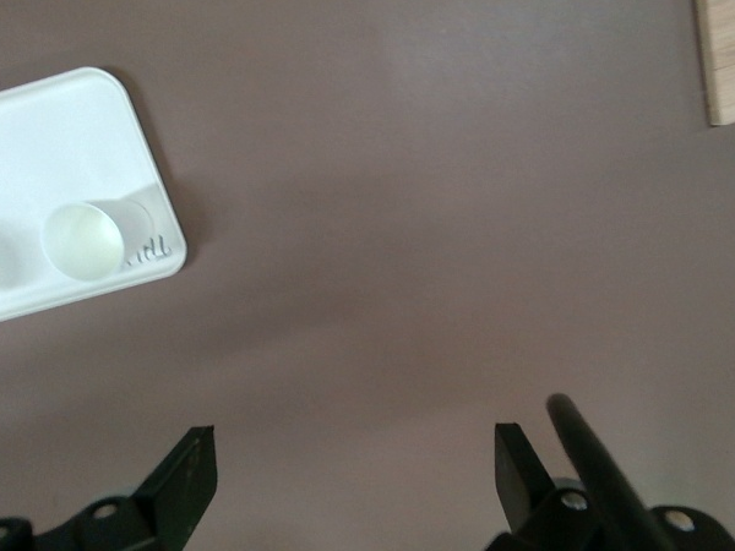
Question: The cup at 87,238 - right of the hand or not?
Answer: No

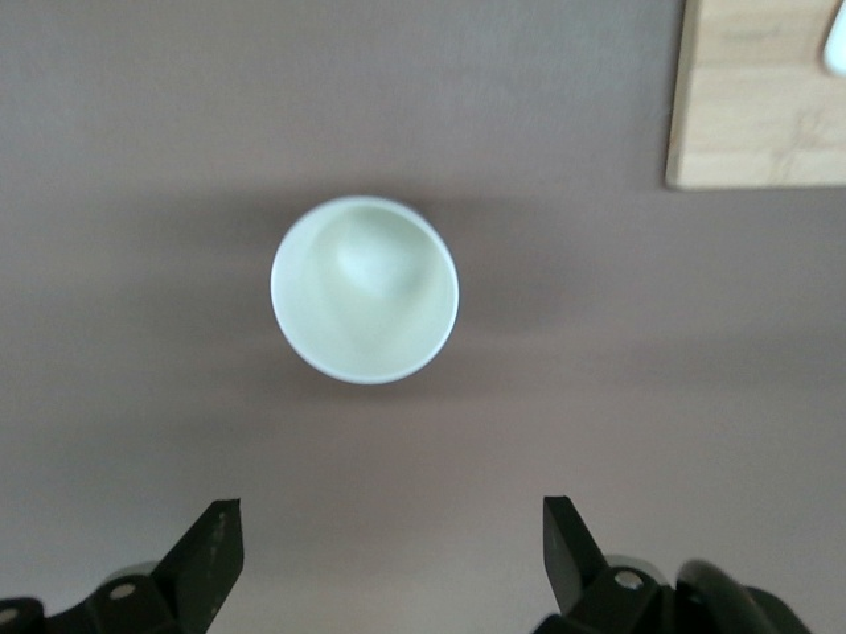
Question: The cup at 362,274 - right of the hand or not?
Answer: No

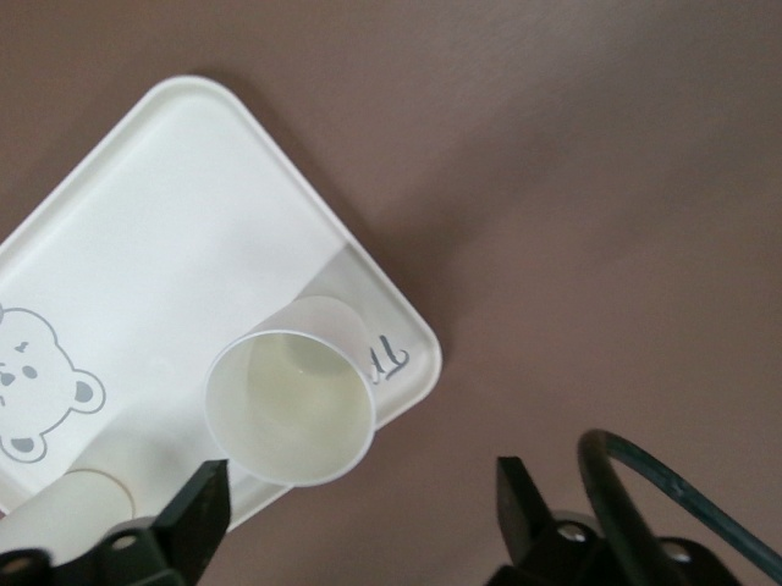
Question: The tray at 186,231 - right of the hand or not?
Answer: No

